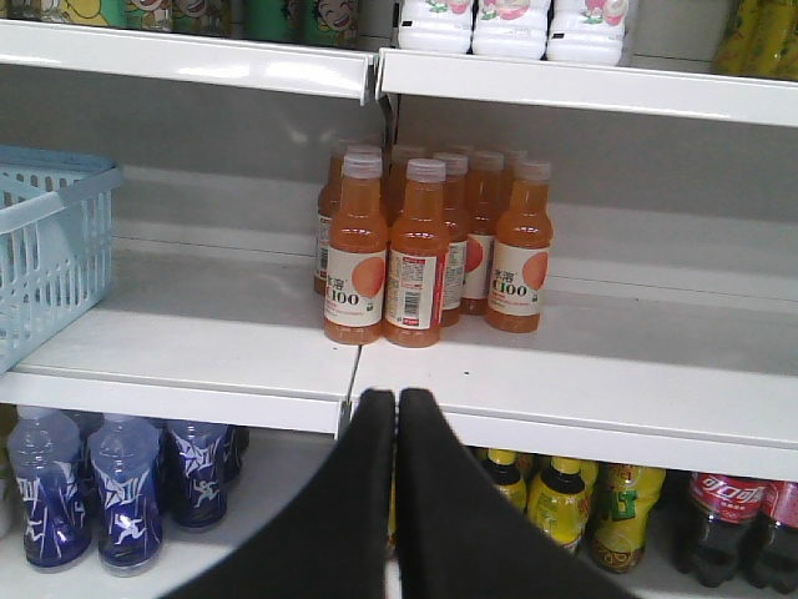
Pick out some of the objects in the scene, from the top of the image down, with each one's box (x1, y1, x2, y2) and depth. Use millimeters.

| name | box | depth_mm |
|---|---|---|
| white bottle | [473, 0, 551, 60] | 522 |
| white bottle | [546, 0, 630, 66] | 517 |
| orange juice bottle | [314, 140, 382, 295] | 747 |
| orange juice bottle | [384, 145, 426, 227] | 668 |
| light blue plastic basket | [0, 146, 122, 374] | 586 |
| orange juice bottle | [461, 151, 504, 314] | 727 |
| orange juice bottle | [433, 152, 469, 327] | 688 |
| orange juice bottle | [324, 153, 388, 344] | 627 |
| orange juice bottle | [383, 158, 449, 347] | 631 |
| orange juice bottle | [485, 158, 554, 333] | 693 |
| dark blue bottle | [7, 406, 91, 572] | 673 |
| dark blue bottle | [89, 414, 162, 577] | 677 |
| dark cola bottle | [673, 473, 766, 588] | 739 |
| dark cola bottle | [744, 482, 798, 594] | 757 |

